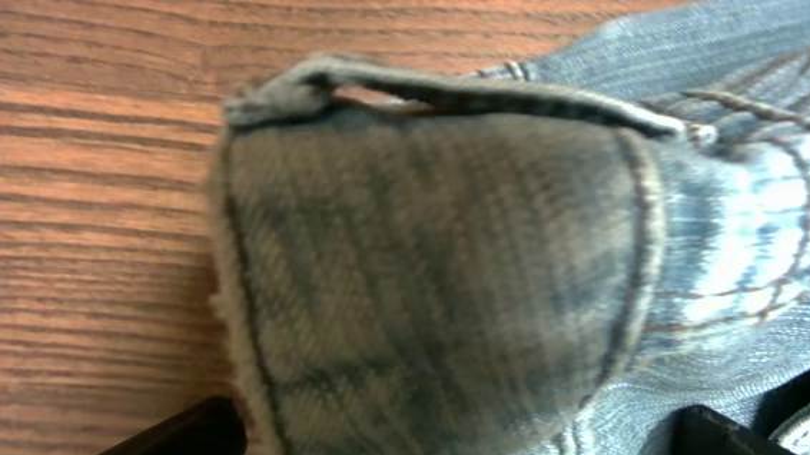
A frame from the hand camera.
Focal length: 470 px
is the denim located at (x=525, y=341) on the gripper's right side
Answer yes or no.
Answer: Yes.
